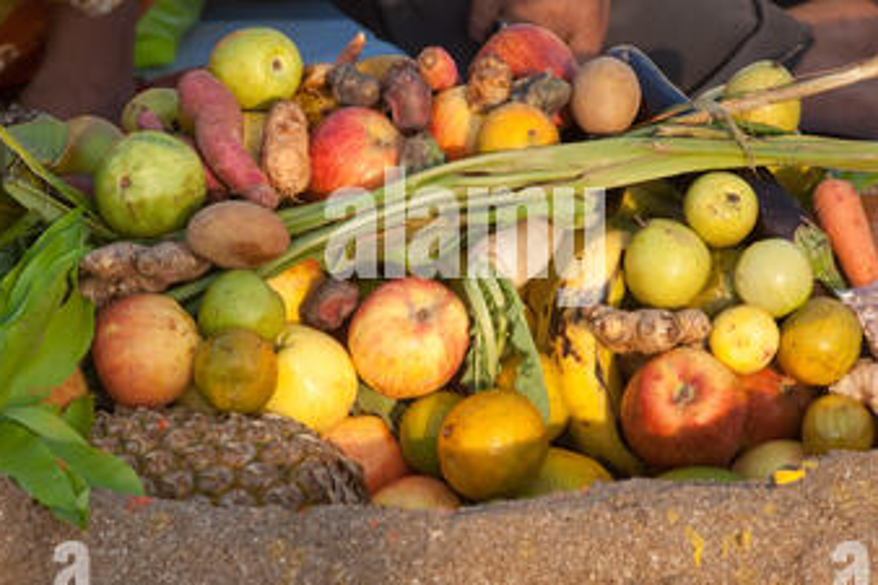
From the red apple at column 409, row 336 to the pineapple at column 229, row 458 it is 14 centimetres.
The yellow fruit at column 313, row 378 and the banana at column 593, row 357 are 18 centimetres apart.
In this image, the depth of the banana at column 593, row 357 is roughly 126 centimetres.
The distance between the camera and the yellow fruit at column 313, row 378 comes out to 123 centimetres.
